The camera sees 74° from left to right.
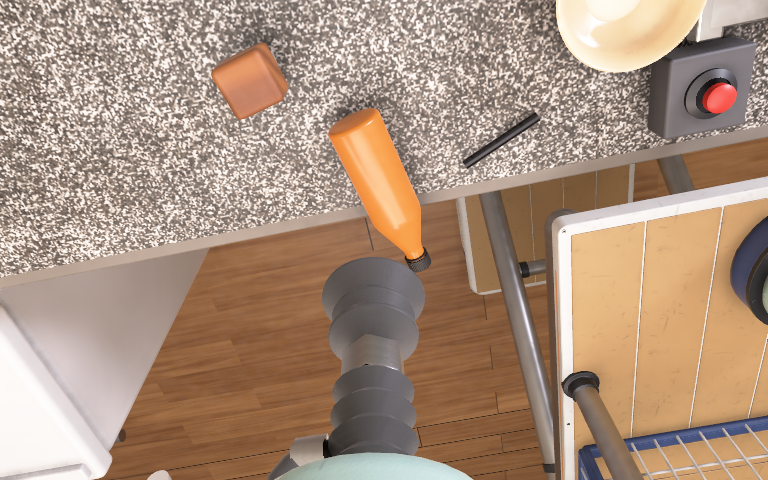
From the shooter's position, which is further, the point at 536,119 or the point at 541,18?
the point at 536,119

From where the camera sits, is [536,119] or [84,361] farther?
[84,361]

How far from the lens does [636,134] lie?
617mm

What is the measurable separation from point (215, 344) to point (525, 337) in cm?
126.4

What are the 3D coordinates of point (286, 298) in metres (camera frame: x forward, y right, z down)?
(1.822, -0.347, 0.208)

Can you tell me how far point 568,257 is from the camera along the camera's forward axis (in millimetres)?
619

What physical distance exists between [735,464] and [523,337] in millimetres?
405

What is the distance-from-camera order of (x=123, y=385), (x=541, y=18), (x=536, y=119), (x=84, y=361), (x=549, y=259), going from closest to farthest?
(x=541, y=18)
(x=536, y=119)
(x=549, y=259)
(x=84, y=361)
(x=123, y=385)

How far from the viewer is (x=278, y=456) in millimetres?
2248

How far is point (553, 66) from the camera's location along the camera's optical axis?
1.877 feet

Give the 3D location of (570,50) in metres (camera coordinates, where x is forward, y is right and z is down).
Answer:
(0.516, 0.188, -0.191)

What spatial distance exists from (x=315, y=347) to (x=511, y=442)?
101.3cm

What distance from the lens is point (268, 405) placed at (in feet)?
6.847

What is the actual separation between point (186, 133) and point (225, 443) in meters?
1.936

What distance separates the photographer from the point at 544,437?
1019 mm

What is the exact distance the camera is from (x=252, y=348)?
6.336 feet

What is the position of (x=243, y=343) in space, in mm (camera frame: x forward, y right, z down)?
(1917, -527, 388)

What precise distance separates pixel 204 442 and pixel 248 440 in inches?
7.35

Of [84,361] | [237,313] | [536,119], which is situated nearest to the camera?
[536,119]

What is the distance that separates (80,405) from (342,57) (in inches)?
31.38

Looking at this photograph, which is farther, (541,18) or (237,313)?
(237,313)

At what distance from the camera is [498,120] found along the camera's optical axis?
1.971 feet

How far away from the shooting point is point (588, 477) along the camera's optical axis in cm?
81.8
